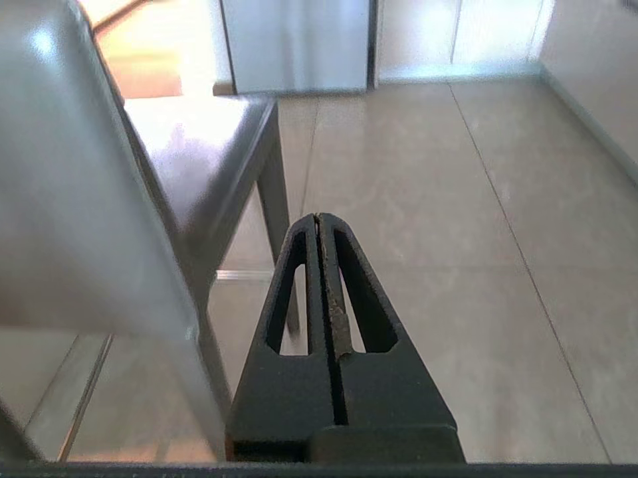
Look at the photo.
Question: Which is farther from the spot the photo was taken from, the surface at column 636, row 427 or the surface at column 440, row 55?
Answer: surface at column 440, row 55

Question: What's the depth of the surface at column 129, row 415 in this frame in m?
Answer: 0.84

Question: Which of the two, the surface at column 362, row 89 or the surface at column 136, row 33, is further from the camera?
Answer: surface at column 136, row 33

